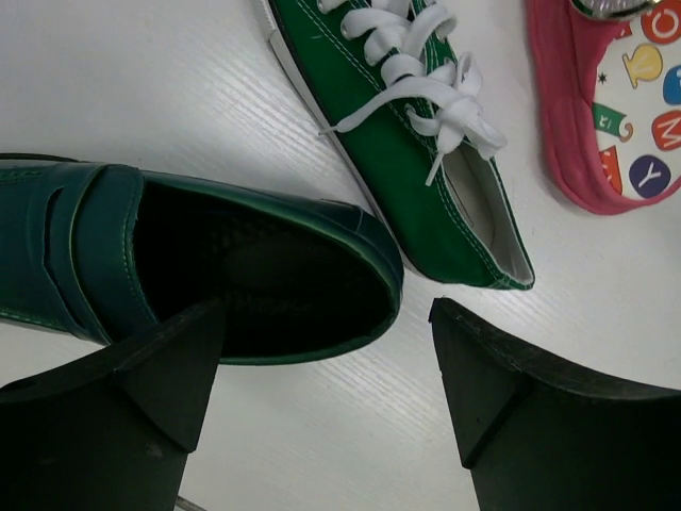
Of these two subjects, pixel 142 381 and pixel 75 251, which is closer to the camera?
pixel 142 381

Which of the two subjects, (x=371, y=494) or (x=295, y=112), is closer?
(x=295, y=112)

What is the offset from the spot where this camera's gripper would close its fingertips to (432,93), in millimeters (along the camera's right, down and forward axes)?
(43, -87, 25)

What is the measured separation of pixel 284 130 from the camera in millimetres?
250

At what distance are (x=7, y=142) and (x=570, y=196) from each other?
336mm

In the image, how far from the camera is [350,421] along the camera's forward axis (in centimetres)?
29.3

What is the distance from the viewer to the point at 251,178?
253 mm

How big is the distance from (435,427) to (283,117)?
237mm

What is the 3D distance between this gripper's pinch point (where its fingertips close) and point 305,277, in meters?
0.071

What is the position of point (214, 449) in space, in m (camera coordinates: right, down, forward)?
(-0.089, 0.129, 0.284)

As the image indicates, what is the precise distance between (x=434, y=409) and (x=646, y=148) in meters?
0.214

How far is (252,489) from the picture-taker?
0.294 metres

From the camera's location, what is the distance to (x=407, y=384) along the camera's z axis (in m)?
0.293

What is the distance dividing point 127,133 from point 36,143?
5.0 centimetres

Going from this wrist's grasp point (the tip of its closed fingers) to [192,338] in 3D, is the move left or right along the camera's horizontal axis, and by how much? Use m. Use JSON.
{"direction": "left", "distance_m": 0.039}

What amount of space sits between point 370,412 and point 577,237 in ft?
0.619

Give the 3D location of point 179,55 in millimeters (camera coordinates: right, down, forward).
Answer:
(-94, -117, 235)

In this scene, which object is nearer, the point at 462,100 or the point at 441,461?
the point at 462,100

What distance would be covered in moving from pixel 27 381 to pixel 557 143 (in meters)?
0.277

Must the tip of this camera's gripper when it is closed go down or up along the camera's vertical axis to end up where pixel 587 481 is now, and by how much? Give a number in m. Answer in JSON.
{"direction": "down", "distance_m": 0.017}

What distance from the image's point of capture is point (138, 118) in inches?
9.40

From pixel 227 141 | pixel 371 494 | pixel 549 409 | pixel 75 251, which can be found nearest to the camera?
pixel 549 409

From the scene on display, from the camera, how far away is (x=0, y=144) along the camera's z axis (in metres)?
0.232

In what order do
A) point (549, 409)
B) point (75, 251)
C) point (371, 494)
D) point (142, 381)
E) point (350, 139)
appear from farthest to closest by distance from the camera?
point (371, 494) > point (350, 139) > point (75, 251) > point (142, 381) > point (549, 409)

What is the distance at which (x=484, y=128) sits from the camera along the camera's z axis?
0.580 ft

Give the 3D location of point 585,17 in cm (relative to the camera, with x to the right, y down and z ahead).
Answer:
(12.3, -12.4, 21.0)

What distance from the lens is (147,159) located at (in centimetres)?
24.4
